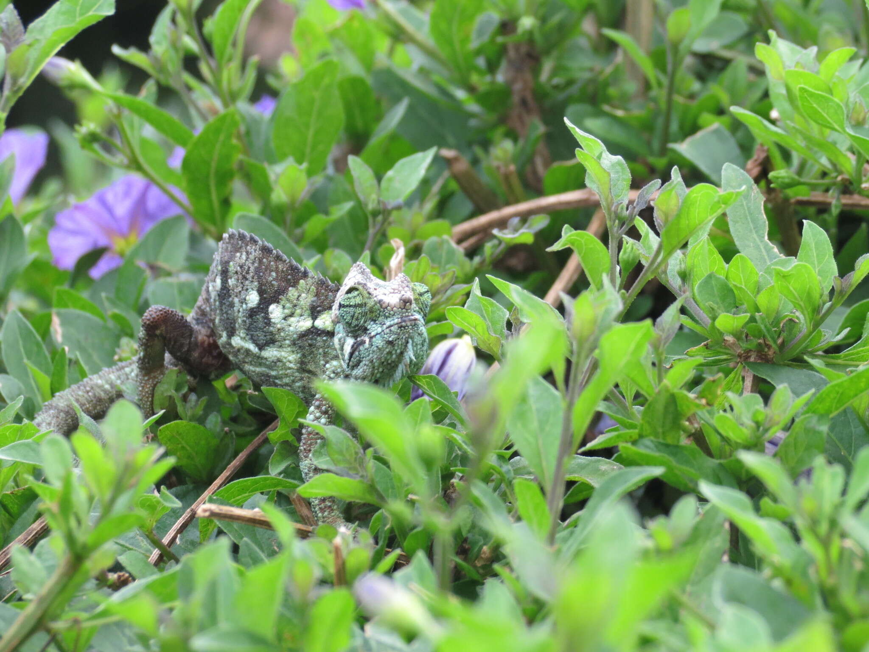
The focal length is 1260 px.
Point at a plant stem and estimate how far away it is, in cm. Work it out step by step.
Location: (566, 441)
Edge pixels: (550, 543), (580, 349)
Span in pixels = √((580 - 550)² + (543 - 349)²) = 196 px
True span ≈ 5.2 cm
Depth = focal length · true span / span in pixels = 1260 · 5.2 / 196 = 33.4 cm
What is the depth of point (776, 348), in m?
0.40
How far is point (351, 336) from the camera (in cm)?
43.0
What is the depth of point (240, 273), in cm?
46.5
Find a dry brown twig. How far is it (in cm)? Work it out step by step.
Location: (208, 492)
Edge pixels: (149, 562), (276, 419)
Span in pixels = √((276 - 149)² + (562 - 419)²) = 191 px
True span ≈ 6.5 cm
Depth = focal length · true span / span in pixels = 1260 · 6.5 / 191 = 42.9 cm
